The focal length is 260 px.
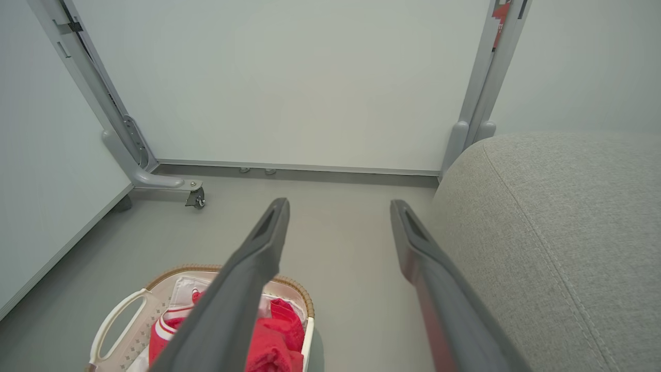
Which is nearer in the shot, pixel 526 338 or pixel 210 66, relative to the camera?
pixel 526 338

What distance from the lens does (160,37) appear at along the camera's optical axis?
604mm

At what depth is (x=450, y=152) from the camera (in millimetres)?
695

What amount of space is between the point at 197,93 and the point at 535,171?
75.7 centimetres

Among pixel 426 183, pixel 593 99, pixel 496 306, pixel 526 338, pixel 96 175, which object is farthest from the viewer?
pixel 426 183

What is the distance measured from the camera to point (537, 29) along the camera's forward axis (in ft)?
1.659

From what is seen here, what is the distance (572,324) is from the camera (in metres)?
0.192

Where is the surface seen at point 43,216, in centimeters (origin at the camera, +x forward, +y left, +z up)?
(52.7, 62.8, -6.9)

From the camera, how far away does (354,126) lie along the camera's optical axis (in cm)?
69.0

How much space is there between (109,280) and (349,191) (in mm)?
669

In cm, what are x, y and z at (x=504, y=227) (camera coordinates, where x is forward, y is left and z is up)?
(28.4, -19.9, -4.9)

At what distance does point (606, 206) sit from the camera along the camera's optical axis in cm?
24.1

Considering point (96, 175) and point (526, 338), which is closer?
point (526, 338)

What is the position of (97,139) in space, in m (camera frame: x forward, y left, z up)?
(0.636, 0.599, 0.116)

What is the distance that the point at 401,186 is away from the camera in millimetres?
815

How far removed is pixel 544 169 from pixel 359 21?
1.479ft

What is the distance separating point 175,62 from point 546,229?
81.0cm

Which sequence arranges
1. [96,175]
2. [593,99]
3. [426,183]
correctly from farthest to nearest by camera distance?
[426,183]
[96,175]
[593,99]

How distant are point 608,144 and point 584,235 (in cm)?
18.9

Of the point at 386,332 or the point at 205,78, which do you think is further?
the point at 205,78

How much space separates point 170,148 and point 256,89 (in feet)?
1.264

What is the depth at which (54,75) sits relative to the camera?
526 mm

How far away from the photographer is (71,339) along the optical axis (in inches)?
19.50
